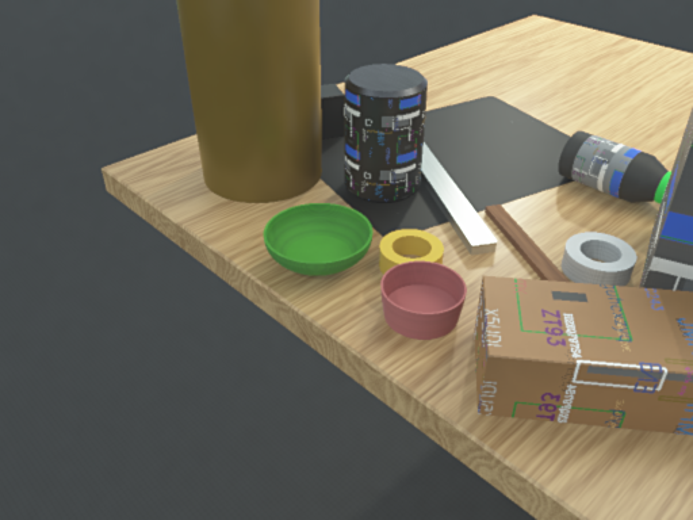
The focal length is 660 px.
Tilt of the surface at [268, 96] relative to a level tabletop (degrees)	90
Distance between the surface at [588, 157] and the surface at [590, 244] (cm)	12
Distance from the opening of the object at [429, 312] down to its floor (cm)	2
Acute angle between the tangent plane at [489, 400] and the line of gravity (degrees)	0
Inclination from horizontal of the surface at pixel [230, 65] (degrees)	90
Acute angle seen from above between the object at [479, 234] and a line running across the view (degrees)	77
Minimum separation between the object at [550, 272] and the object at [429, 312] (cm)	8
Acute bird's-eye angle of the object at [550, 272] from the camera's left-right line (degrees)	74
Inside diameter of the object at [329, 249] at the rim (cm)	8
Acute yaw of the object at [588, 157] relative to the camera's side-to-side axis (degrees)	46
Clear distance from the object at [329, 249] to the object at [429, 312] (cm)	3
